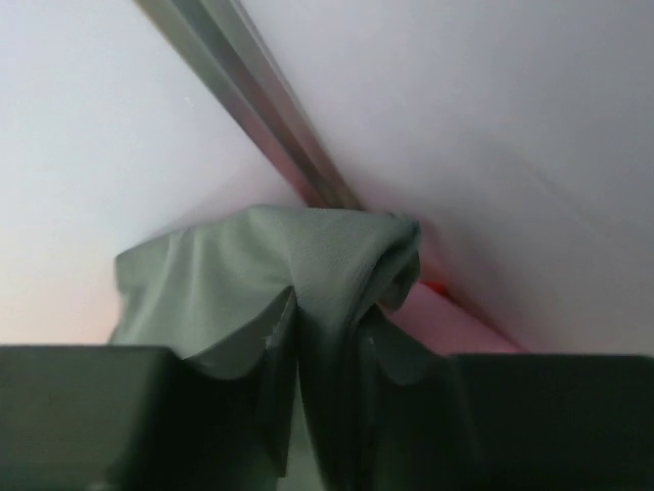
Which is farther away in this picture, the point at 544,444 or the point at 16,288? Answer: the point at 16,288
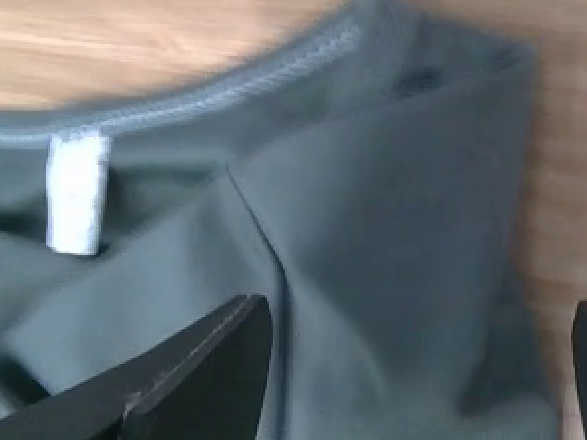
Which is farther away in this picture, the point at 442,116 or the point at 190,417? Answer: the point at 442,116
